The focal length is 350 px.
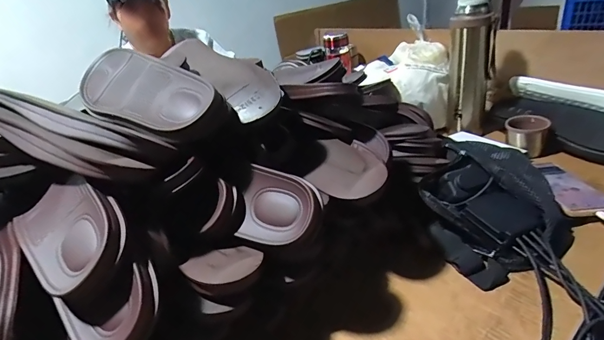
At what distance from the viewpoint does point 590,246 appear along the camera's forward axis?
48.0 centimetres

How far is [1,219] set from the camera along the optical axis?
0.378 meters

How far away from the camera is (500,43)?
2.517 feet

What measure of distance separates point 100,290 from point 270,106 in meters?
0.252

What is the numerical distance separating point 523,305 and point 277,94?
1.273ft

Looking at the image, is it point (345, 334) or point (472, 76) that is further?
point (472, 76)

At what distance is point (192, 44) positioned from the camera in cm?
53.3

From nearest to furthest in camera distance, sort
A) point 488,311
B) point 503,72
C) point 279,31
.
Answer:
point 488,311, point 503,72, point 279,31

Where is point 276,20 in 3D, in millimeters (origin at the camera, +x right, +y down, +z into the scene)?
(-158, -936, 2180)

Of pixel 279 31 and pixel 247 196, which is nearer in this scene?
pixel 247 196

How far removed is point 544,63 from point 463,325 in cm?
65.9

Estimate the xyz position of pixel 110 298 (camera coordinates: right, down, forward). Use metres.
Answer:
(-0.151, 0.101, 0.274)

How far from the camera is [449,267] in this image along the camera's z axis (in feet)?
1.565

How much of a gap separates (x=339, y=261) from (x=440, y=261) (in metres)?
0.143

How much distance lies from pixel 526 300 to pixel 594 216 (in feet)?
0.605

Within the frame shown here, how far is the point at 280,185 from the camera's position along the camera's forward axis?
1.196 ft

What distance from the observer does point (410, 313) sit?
16.62 inches

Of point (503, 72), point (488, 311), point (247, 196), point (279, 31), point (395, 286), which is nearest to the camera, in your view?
point (247, 196)

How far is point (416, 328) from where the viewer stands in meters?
0.407

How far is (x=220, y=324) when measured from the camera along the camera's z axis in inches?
13.54

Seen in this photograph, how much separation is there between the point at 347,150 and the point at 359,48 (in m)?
0.757

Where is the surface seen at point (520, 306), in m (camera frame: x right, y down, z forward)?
(0.260, 0.162, 0.412)

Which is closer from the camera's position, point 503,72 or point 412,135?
point 412,135
